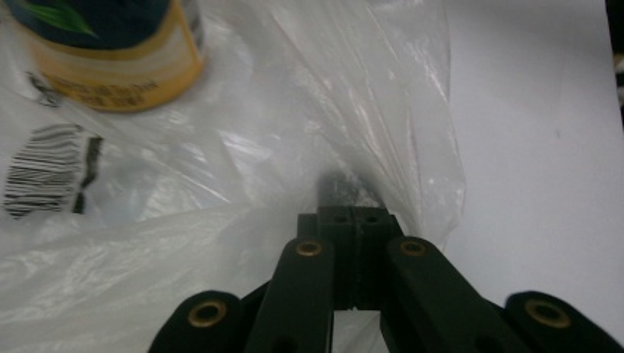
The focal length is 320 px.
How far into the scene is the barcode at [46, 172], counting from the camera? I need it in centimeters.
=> 9.6 cm
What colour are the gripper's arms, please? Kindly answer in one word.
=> Black
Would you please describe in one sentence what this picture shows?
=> A black robotic gripper reaches over a translucent plastic bag with a barcode on it, with the lower part of a yellow and dark container at the top left and a plain white surface on the right.
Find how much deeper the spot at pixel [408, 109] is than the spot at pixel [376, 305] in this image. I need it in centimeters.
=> 8.7 cm
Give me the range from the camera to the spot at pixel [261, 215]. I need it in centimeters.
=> 11.4 cm
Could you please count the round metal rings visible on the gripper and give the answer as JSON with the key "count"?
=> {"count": 4}
